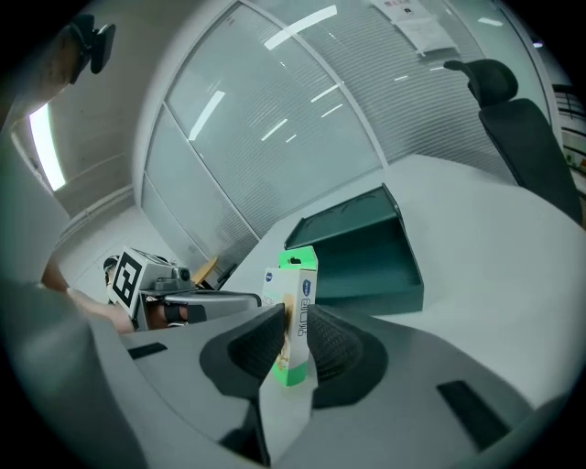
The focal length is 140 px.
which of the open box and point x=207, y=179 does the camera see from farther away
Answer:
point x=207, y=179
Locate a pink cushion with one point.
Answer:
not in view
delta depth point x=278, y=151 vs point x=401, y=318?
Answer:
68.5 centimetres
